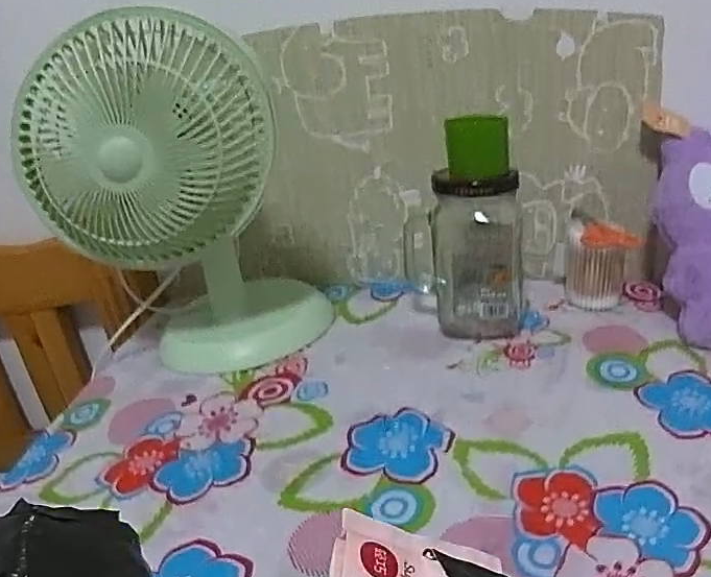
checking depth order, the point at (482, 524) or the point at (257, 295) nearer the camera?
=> the point at (482, 524)
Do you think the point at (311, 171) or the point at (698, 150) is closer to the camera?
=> the point at (698, 150)
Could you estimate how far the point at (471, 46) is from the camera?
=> 58.7 centimetres
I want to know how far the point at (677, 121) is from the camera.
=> 55.1 centimetres
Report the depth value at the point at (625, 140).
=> 58.7 centimetres
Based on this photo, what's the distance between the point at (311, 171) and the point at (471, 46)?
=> 20.5 centimetres
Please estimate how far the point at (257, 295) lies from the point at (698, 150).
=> 44.7 centimetres
